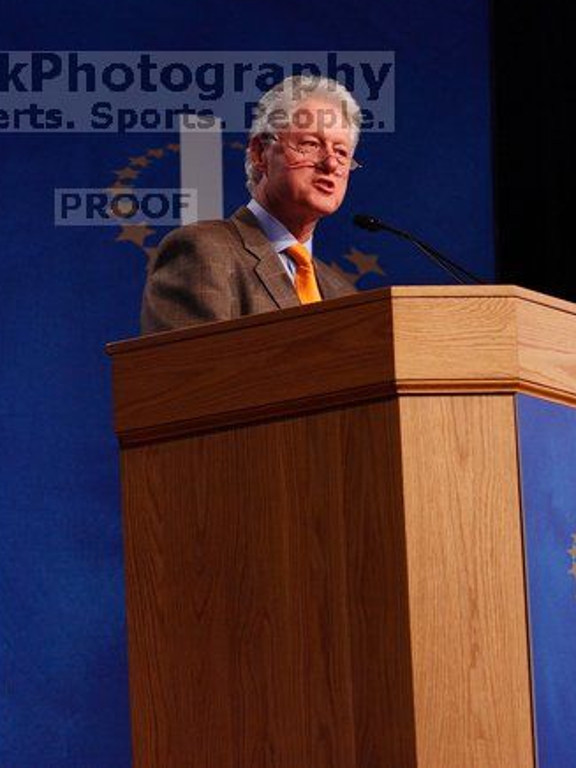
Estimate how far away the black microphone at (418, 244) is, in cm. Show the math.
Edges: (355, 214), (483, 283)
Actual size across the view ~ 24.4 cm
Apparent size = sqrt((483 - 355)**2 + (283 - 214)**2) = 145 px
Focal length ~ 4080 px
Depth = focal length * actual size / apparent size = 4080 * 24.4 / 145 = 686.6 cm
